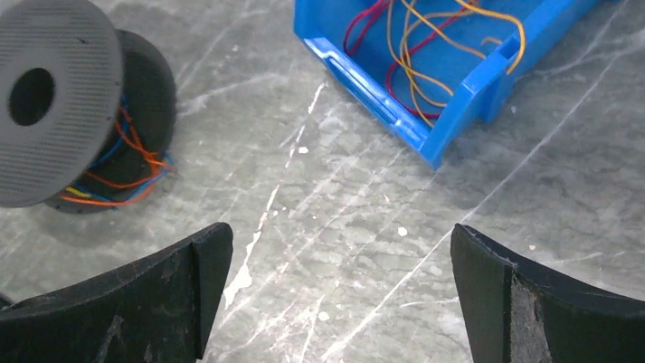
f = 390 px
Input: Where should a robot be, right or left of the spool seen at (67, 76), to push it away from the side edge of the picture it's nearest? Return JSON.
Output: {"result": "left"}
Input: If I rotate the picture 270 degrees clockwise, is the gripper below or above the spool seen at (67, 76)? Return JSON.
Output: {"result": "above"}
